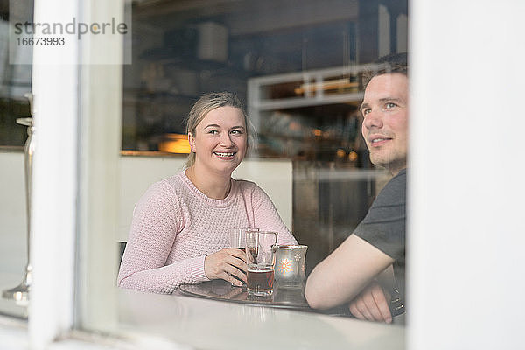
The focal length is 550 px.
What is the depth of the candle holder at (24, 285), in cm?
98.4
